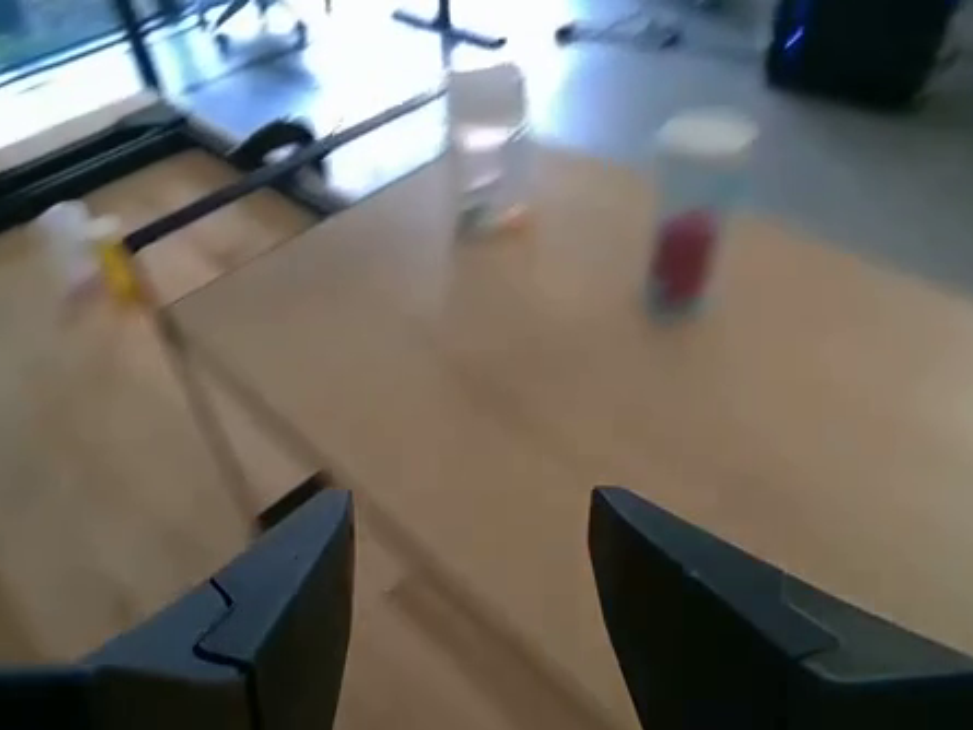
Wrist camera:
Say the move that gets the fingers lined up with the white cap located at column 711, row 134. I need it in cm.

right 7.6 / up 5.4

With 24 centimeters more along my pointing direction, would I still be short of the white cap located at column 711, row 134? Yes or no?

No.

